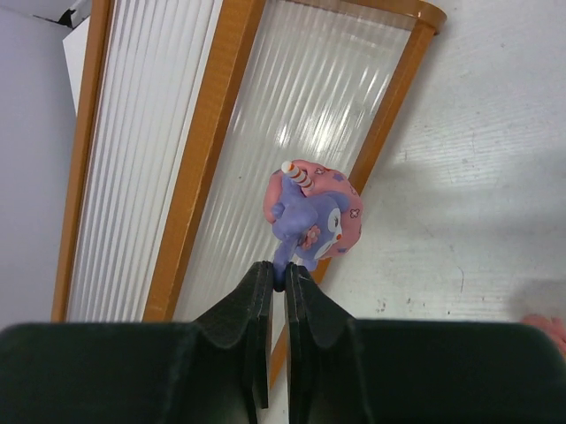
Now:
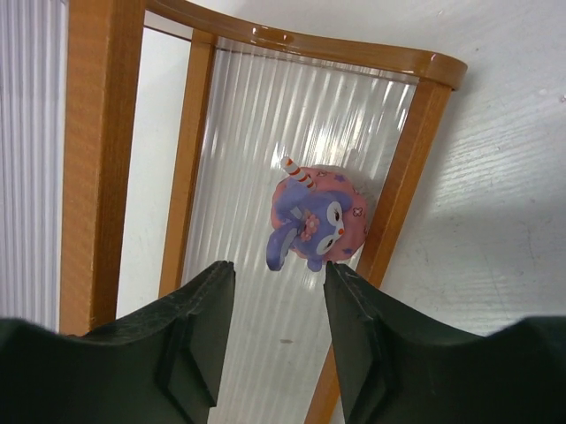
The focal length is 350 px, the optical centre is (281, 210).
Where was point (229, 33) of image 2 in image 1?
out of view
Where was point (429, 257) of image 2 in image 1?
[406, 153]
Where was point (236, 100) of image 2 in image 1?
[274, 34]
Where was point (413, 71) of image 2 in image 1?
[413, 15]
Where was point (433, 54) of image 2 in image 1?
[426, 3]
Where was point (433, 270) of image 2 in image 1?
[408, 162]
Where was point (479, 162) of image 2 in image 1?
[447, 86]
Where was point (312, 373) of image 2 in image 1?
hidden
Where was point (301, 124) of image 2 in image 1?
[324, 56]
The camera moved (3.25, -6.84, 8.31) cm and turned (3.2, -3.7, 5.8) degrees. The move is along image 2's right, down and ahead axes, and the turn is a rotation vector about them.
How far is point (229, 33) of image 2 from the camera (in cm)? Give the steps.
In image 1: out of view, so can't triangulate
Estimated depth ≈ 17.9 cm
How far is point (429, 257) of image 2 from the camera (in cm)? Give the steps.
In image 1: (406, 153)
Lens distortion: small
Without the rotation = (406, 153) rotated by (-3.2, 3.7, -5.8) degrees = (425, 158)
Disparity in y = 158 - 257 = -99 px
Pixels from centre = 158 - 210 = -52 px
Depth = (focal length × move down - pixels from centre × move ahead) / disparity = (350 × (-6.84) - (-52) × 8.31) / (-99) = (-2394 - (-432.12)) / (-99) = -1961.88 / (-99) = 19.8 cm
